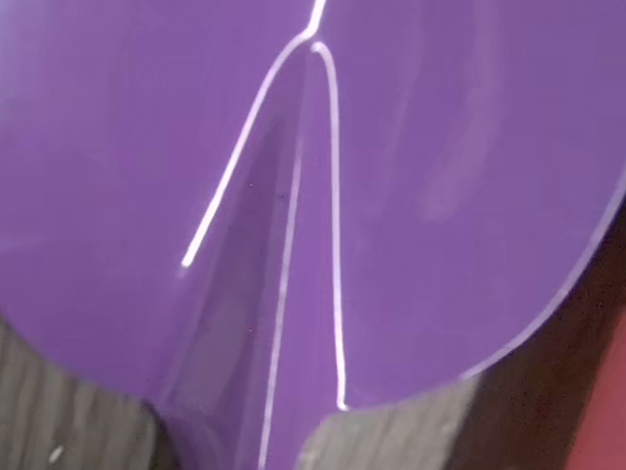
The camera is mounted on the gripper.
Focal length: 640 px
What's the camera's distance to pixel (175,454)?
1. 38 millimeters
2. 81 millimeters
3. 171 millimeters
2
How much is the distance from pixel (341,205) to pixel (541,18)?
27 millimeters
Checking: how far is pixel (282,2) from my camera right now?
1. 147 millimeters
2. 70 millimeters
2
Quick check: how far is pixel (446,444) from pixel (175,454)?
1. 38 millimeters
2. 25 millimeters
1
How far do you reckon pixel (286,256) is from pixel (282,2)?
1. 13 millimeters
2. 25 millimeters
3. 7 millimeters
2
Which is further into the scene, pixel (446,444) or pixel (281,27)?
1. pixel (446,444)
2. pixel (281,27)
1
From this vantage point, how far off is pixel (541,18)?
1. 36 millimeters
2. 79 millimeters
2
